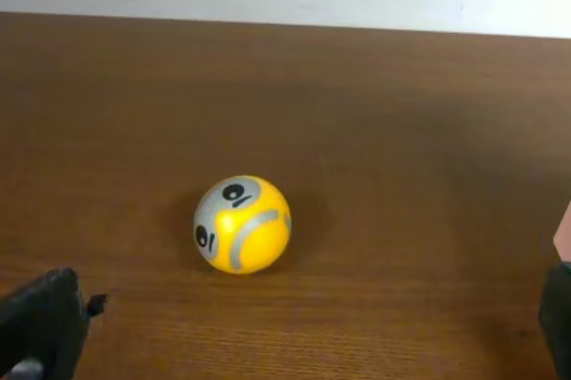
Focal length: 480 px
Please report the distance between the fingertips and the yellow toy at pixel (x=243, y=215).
18.5 cm
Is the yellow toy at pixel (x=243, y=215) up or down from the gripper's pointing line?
down
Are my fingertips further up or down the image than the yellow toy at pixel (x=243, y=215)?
down
